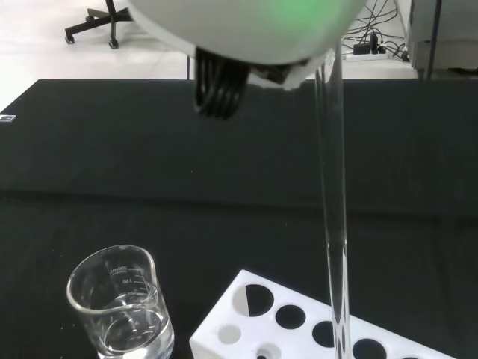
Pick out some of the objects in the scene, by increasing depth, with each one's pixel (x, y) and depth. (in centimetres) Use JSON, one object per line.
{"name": "white power strip", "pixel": [290, 324], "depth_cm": 32.9}
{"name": "glass beaker", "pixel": [115, 293], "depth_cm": 40.5}
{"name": "white power strip", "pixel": [350, 57], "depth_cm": 252.5}
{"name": "black office chair", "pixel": [95, 19], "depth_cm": 308.9}

